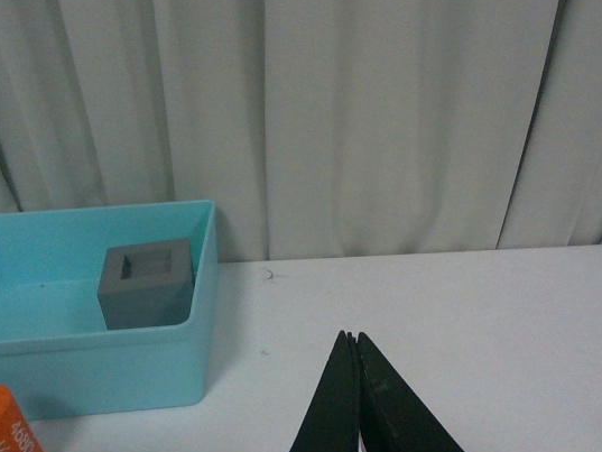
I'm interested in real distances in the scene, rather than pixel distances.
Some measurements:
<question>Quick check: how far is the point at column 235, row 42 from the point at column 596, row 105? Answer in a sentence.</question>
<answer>The direct distance between the point at column 235, row 42 and the point at column 596, row 105 works out to 15.8 inches.</answer>
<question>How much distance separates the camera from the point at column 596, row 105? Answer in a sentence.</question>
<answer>From the lens, the point at column 596, row 105 is about 19.6 inches away.</answer>
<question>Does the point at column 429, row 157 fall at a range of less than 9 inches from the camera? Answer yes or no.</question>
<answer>no</answer>
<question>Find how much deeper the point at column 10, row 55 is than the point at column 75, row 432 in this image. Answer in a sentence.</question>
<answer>The extra depth of the point at column 10, row 55 over the point at column 75, row 432 is 2.6 inches.</answer>
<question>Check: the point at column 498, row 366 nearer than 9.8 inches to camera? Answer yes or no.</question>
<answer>no</answer>
